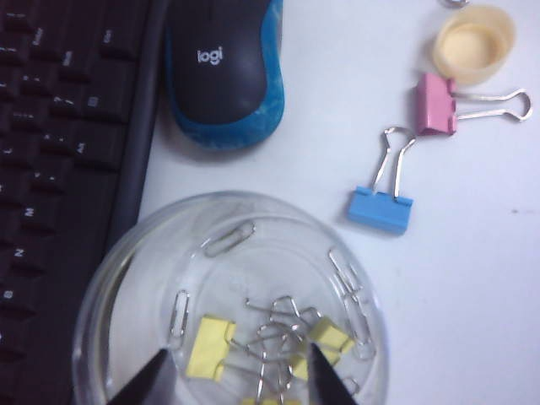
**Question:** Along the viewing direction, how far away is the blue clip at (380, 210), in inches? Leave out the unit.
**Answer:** 6.6

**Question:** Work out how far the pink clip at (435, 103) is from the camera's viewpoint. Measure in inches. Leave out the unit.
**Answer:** 6.7

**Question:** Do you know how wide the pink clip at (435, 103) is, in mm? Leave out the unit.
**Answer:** 17

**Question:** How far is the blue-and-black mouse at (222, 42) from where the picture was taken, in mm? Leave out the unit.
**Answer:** 164

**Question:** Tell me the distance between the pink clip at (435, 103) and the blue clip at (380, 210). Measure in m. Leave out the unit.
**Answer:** 0.054

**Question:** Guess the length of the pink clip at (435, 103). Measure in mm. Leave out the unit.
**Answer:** 26

